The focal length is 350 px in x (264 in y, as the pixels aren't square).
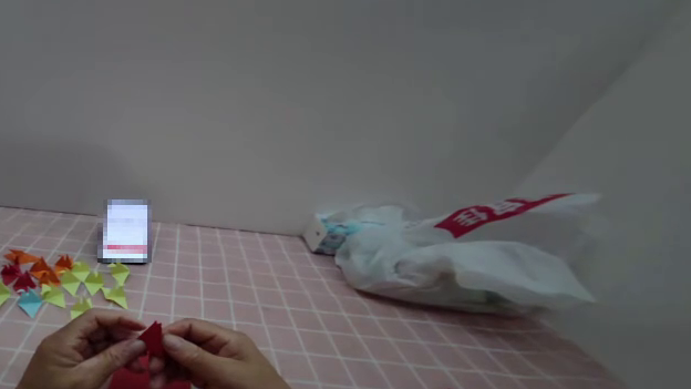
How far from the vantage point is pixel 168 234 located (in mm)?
591

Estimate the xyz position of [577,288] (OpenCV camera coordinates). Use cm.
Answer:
(25.0, 15.8, 57.9)

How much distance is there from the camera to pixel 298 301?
50.5cm

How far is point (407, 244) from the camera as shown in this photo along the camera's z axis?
623 mm

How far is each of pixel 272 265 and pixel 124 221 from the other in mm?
267

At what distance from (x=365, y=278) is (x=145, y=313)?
0.33 m

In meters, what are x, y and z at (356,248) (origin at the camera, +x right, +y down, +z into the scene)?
(0.023, 0.113, 0.642)

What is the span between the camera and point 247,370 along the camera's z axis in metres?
0.22

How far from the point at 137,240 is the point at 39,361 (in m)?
0.35

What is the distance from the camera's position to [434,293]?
1.894 ft

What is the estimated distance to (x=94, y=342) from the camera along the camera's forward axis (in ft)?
0.67

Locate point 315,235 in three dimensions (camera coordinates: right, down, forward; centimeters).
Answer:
(-4.1, 9.0, 68.6)

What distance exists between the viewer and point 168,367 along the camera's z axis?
225mm

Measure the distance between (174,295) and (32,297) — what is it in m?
0.19

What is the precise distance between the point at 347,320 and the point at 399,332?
0.06 meters

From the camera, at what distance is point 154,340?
0.22 metres

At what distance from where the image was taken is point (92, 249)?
17.75 inches
